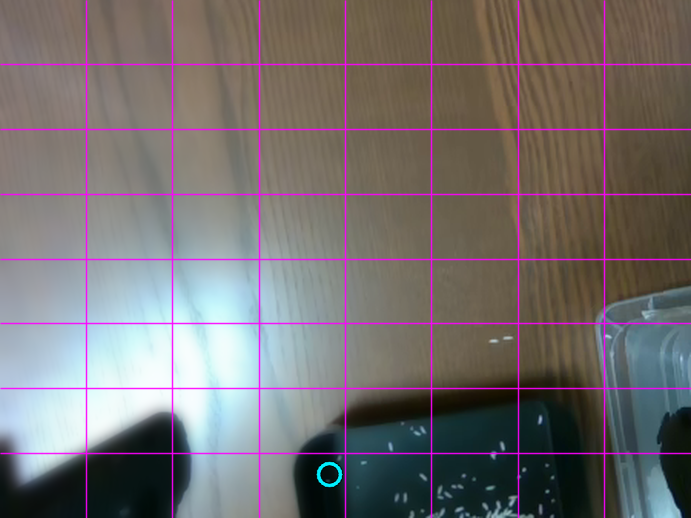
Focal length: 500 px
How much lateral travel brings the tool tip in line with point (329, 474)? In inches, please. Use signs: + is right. -2.6
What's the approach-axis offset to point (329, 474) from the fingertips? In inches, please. 7.2
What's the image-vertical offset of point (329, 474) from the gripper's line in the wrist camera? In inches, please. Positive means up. -8.8
